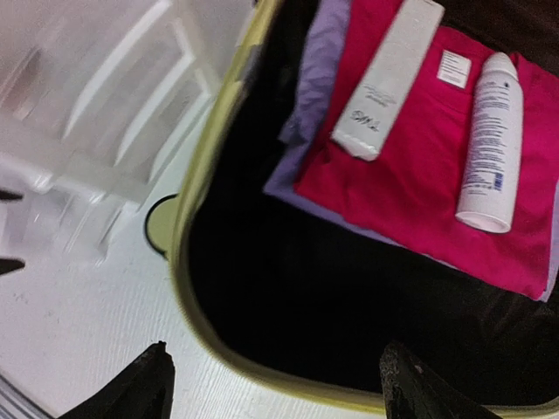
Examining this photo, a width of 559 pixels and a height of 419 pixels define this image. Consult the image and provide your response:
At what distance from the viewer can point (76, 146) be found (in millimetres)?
163

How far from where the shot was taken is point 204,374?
0.261 meters

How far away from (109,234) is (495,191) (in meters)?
0.343

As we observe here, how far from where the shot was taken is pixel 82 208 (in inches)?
11.24

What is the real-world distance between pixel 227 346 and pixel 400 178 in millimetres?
163

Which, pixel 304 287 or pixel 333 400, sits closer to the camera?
pixel 333 400

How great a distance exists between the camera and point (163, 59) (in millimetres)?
195

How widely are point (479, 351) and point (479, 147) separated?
218 mm

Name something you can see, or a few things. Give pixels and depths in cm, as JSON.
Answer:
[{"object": "white spray bottle", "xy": [489, 144], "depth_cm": 17.1}, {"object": "flat white box", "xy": [384, 83], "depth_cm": 18.5}, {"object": "purple garment", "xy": [310, 114], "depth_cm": 22.6}, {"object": "pink garment", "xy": [410, 183], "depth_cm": 19.9}]

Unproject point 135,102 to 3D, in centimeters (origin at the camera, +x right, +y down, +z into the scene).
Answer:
(-10.1, -8.0, 19.5)

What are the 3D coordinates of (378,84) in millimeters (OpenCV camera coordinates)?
(72, -87, 185)

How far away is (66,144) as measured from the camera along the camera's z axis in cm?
15.5

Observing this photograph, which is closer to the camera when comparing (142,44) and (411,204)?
(142,44)

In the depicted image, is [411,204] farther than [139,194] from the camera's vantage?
No

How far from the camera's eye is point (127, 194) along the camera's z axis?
0.257 meters

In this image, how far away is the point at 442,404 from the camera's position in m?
0.053

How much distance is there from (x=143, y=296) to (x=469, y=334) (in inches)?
13.29

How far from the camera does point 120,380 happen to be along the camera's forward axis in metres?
0.067
